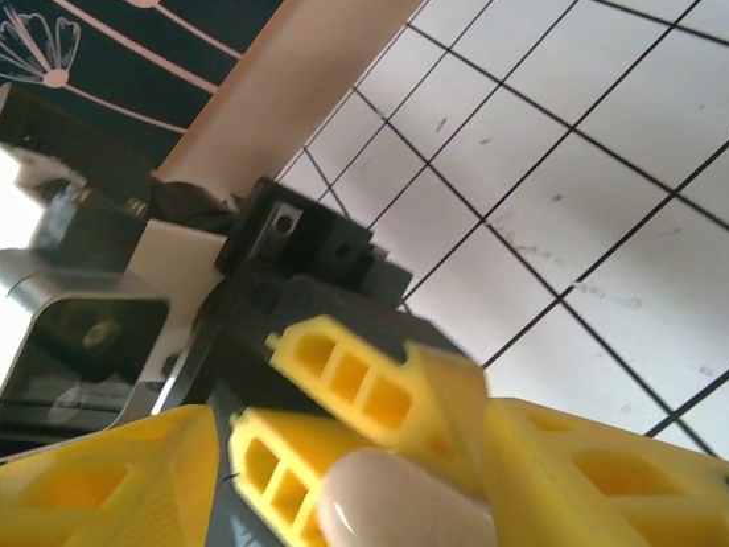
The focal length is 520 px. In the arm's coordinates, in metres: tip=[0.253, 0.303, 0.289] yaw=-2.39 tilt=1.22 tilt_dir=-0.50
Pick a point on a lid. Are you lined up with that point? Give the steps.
Lid: at (402, 509)
Where the gripper would land if lowered vertically: (436, 457)
Gap right in the image ~ 0.005 m (measured parallel to the ground, though from here the point appears left of the landing spot)
Gap up in the image ~ -0.013 m
Image right, in the arm's axes = (cos(yaw), sin(yaw)) = (cos(-2.39), sin(-2.39)) = (-0.731, -0.683)
Image up, in the arm's axes = (-sin(yaw), cos(yaw)) = (0.683, -0.731)
Move = gap right * image right + gap up * image up = 0.005 * (-0.731, -0.683) + (-0.013) * (0.683, -0.731) = (-0.013, 0.006) m
Target = tip + move = (0.253, 0.303) + (-0.013, 0.006) = (0.240, 0.309) m
Distance to move = sqrt((-0.013)**2 + 0.006**2) = 0.014 m
Lined up (within 0.02 m)? 0.014 < 0.02, so yes
